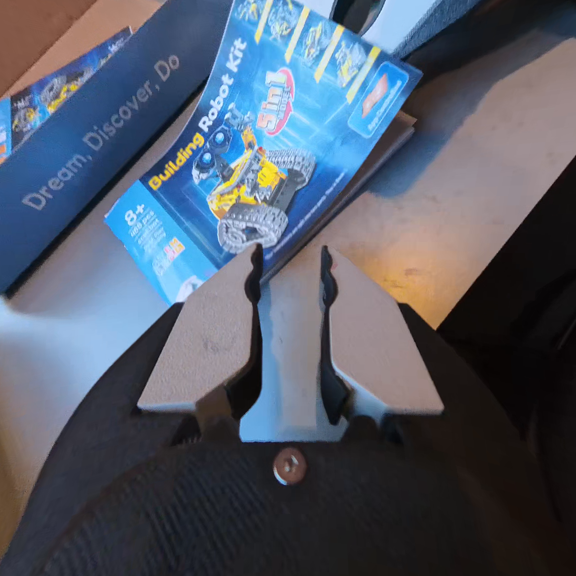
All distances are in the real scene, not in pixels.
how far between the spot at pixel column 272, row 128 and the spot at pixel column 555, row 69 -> 0.177 m
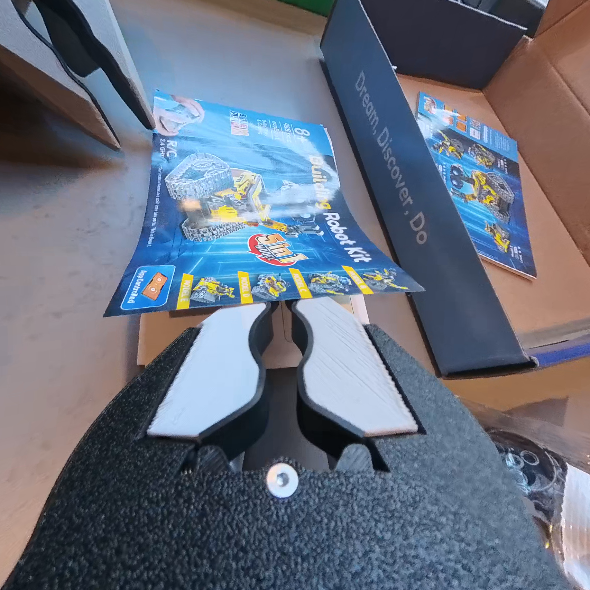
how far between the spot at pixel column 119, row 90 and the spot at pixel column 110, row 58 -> 0.015 m
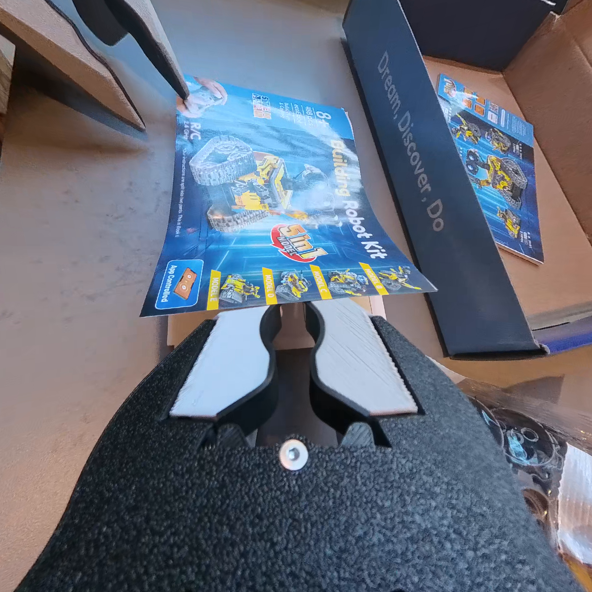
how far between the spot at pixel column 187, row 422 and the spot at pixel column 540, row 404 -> 0.198 m
